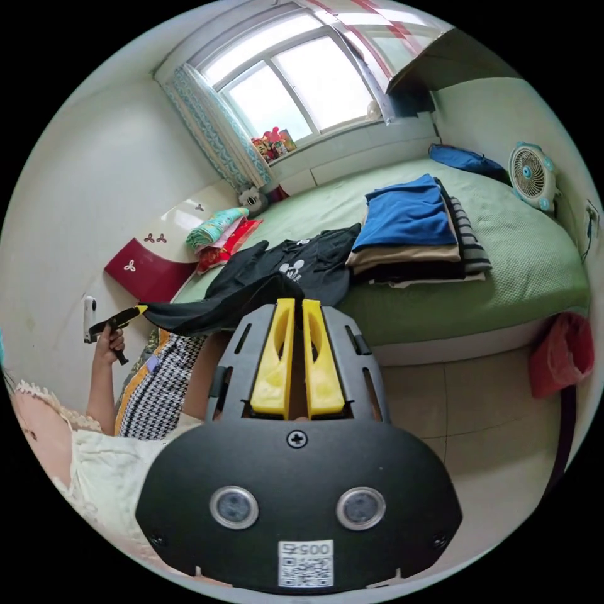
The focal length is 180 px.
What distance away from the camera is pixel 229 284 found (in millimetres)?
761

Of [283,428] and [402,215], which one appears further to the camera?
[402,215]

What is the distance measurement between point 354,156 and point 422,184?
4.518 feet

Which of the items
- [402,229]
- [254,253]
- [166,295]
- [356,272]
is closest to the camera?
[402,229]

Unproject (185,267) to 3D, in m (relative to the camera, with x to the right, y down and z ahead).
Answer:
(-0.920, -0.310, 1.167)

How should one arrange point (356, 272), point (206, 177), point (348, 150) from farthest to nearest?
1. point (206, 177)
2. point (348, 150)
3. point (356, 272)

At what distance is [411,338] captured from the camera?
37.1 centimetres

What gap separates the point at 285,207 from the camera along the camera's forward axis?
1.433m

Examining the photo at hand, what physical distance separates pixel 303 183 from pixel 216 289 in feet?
4.810

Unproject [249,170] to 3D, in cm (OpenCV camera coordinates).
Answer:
(-56.5, -139.8, 145.0)

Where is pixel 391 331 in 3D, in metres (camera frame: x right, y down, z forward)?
(0.202, 0.057, 0.379)

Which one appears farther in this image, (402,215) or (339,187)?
(339,187)

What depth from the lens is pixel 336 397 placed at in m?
0.064

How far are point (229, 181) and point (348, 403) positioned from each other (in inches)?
90.52

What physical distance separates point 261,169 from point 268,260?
1401 millimetres

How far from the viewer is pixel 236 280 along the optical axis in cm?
74.3

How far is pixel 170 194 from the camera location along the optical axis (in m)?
1.095

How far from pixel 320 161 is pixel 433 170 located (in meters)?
1.054

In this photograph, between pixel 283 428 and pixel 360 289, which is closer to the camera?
pixel 283 428

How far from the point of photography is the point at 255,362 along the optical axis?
75 mm

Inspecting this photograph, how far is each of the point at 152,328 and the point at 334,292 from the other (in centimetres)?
122.9

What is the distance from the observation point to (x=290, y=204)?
4.667 ft

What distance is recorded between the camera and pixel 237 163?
1.413 meters
